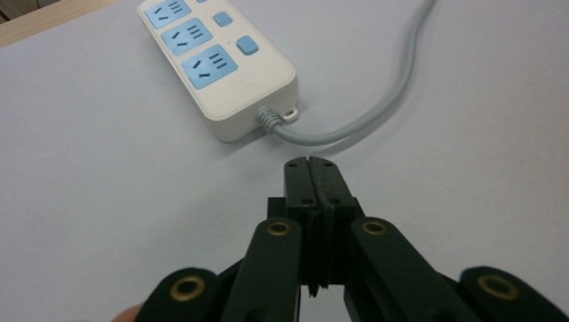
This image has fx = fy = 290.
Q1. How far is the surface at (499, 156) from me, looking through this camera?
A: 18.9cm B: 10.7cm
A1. A

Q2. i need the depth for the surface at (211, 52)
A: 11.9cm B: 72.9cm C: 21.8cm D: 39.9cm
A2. C

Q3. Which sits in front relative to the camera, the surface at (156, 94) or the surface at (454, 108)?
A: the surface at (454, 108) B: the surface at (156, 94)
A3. A

